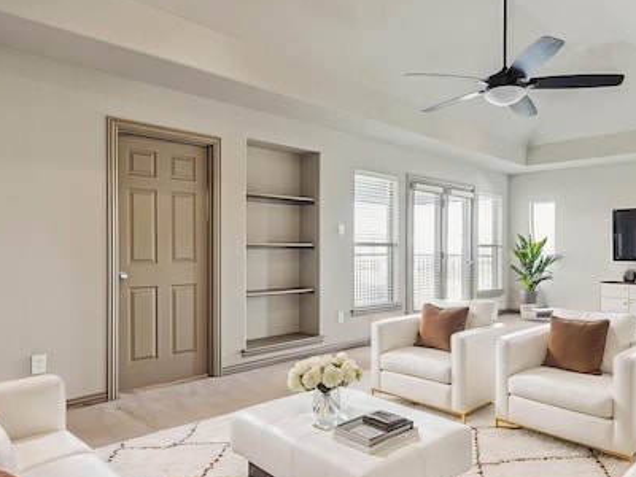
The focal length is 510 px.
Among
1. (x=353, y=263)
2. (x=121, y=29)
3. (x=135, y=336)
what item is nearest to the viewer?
(x=121, y=29)

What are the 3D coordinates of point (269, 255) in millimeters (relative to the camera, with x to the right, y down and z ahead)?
(-503, 189, 5694)

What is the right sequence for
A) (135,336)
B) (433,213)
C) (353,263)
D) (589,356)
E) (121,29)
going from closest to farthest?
(589,356)
(121,29)
(135,336)
(353,263)
(433,213)

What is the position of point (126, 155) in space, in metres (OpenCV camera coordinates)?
(-1.56, -0.69, 4.51)

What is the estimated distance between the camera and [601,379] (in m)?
2.93

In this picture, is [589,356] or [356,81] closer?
[589,356]

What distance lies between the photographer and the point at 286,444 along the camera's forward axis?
2.30 meters

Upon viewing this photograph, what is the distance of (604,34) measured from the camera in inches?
207

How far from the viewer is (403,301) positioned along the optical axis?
6.64 m

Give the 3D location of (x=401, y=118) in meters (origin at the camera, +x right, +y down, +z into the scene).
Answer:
(0.97, -1.36, 5.74)

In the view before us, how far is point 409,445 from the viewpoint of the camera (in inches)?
85.9

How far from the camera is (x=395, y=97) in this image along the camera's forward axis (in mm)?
5683

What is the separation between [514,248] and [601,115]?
109 inches

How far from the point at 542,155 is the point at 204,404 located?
6301 mm

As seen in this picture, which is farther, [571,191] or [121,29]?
[571,191]

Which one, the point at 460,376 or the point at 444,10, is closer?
the point at 460,376

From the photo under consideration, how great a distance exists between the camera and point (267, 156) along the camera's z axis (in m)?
5.64

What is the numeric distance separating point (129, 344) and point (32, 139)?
176 centimetres

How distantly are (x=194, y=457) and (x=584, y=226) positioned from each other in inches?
279

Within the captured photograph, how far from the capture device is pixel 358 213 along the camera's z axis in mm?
6166

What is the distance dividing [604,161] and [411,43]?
13.9 ft

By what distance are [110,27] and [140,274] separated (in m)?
1.95

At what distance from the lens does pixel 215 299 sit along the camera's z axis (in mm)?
4897
